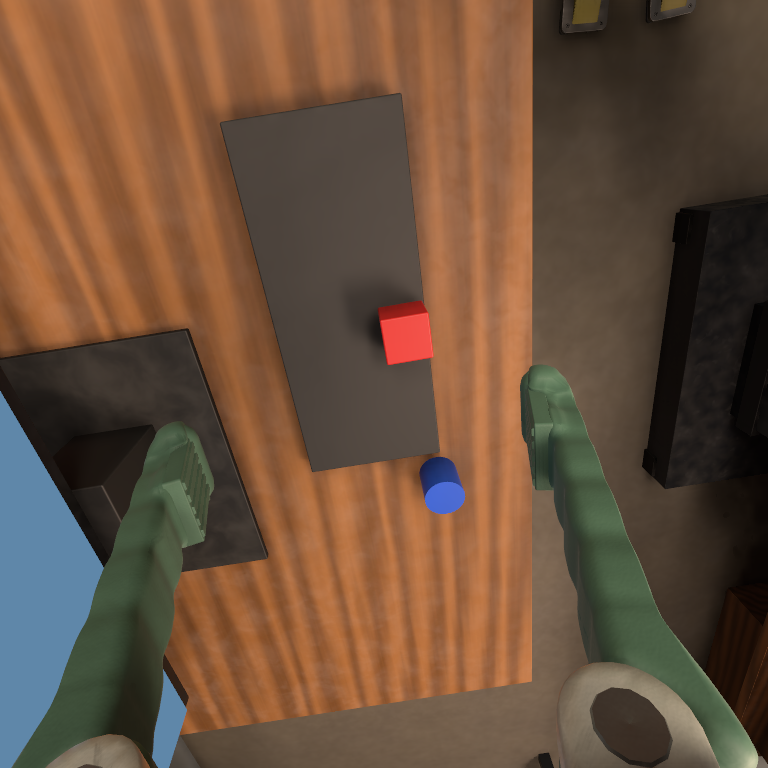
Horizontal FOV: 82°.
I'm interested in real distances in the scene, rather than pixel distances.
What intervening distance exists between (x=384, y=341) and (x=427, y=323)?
0.05 metres

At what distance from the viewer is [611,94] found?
1100 millimetres

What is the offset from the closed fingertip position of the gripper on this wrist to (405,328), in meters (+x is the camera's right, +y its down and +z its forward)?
(0.030, -0.074, 0.269)

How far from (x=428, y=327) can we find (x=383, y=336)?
0.153 ft

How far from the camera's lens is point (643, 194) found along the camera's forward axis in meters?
1.21

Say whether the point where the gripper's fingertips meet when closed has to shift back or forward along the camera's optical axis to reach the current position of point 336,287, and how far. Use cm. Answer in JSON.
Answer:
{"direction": "forward", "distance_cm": 29.7}

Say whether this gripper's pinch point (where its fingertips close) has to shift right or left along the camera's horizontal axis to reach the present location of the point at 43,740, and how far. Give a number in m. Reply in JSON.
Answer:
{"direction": "left", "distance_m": 0.046}

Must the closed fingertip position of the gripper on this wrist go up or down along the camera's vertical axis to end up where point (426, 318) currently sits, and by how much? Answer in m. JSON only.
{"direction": "up", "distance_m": 0.084}

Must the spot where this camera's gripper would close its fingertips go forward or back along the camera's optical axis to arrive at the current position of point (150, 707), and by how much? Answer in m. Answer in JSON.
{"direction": "back", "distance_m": 0.087}

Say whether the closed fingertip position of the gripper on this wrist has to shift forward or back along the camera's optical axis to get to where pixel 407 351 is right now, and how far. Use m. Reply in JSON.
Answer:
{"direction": "forward", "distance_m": 0.280}

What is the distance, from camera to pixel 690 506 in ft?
5.60

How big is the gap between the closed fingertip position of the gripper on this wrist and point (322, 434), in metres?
0.38

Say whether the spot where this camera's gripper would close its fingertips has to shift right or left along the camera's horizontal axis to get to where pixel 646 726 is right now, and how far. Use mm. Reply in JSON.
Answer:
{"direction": "right", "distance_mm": 43}

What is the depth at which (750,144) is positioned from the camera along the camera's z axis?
1168mm

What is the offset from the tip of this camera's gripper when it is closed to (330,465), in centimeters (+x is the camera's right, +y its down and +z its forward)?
(-6.1, 8.8, 39.5)

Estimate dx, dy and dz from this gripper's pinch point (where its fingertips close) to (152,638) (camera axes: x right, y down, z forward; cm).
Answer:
(-4.4, 4.0, -7.6)

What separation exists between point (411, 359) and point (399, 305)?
0.06m

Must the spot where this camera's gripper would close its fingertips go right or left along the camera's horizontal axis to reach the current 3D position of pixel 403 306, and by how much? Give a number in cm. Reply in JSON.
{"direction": "right", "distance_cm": 3.0}

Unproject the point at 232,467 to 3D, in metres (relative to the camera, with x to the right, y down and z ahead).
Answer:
(-0.200, 0.110, 0.578)

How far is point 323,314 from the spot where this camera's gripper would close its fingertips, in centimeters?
32.8
